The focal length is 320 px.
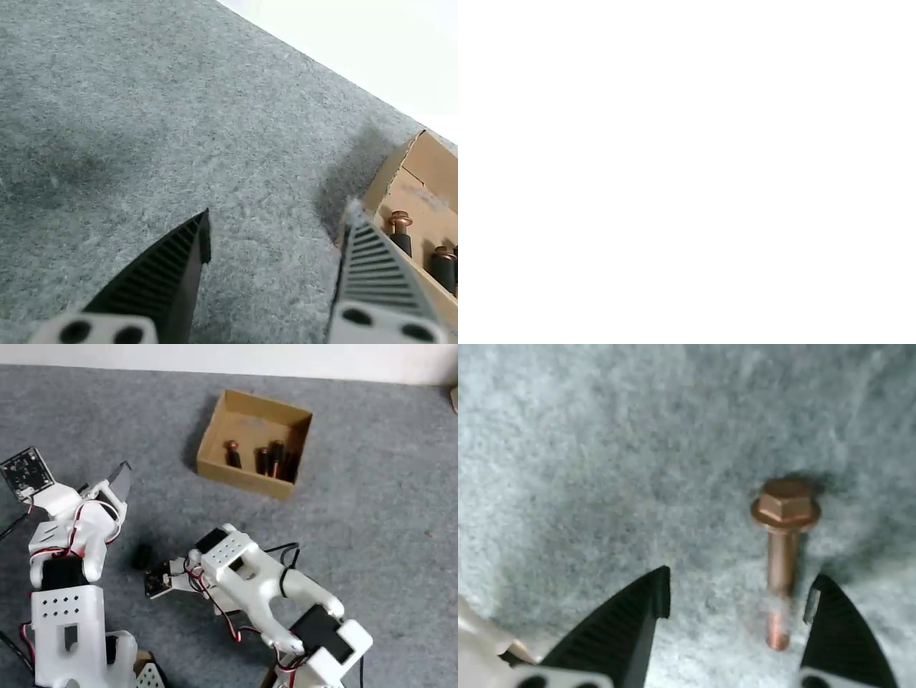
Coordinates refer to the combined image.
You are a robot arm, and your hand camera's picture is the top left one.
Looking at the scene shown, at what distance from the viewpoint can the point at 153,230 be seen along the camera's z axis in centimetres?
23.9

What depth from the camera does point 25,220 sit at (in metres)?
0.214

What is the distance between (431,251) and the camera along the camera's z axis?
1.052ft

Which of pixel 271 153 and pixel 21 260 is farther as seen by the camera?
pixel 271 153

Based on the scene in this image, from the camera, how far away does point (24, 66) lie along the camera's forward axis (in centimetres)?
26.5

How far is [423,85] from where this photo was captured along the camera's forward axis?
0.380m

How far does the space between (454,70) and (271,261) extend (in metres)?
0.296

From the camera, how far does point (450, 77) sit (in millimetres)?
361

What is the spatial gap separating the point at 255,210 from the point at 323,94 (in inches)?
7.41

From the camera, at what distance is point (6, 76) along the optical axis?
0.255 metres

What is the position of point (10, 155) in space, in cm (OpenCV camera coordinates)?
(-15.5, -1.1, 22.9)

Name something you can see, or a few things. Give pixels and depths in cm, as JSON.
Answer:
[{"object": "box", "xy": [411, 173], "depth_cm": 35.9}]

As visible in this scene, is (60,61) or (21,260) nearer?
(21,260)

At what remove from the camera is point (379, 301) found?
8.1 cm

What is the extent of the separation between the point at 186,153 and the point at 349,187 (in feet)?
0.553

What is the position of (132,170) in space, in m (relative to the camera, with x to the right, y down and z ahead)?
(-0.077, 0.000, 0.257)

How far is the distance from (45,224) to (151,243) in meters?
0.071

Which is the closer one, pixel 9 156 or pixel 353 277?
pixel 353 277
